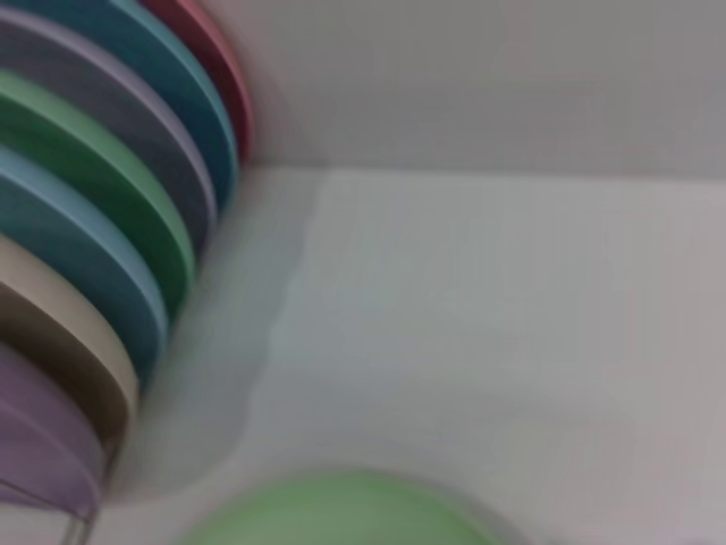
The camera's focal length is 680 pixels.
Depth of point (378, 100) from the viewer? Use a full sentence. The distance between the camera and point (378, 100) comes out to 38.4 centimetres.
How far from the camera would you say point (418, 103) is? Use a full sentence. The camera sees point (418, 103) at a depth of 38.0 centimetres.
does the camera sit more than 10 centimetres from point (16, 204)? yes
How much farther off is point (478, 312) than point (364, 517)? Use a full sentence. The additional distance from the camera to point (478, 312), beyond point (364, 517), is 5.3 centimetres.
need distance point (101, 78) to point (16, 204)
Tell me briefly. Straight-line distance, point (101, 78) to point (16, 204): 7.5 centimetres.
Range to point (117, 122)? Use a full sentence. In this image, the depth of point (117, 122) is roughly 31.7 centimetres.
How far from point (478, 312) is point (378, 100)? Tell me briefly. Straight-line distance, point (378, 100) to point (478, 312): 13.2 centimetres.
